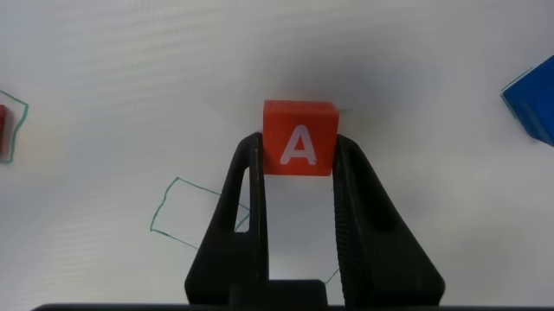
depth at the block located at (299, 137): 10.9 centimeters.
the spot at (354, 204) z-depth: 8.4 centimeters.
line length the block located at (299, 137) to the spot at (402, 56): 5.2 centimeters.
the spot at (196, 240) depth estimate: 15.1 centimeters.
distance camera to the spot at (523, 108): 11.4 centimeters.
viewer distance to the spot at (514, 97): 11.4 centimeters.
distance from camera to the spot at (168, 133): 12.4 centimeters.
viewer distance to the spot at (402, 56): 11.0 centimeters.
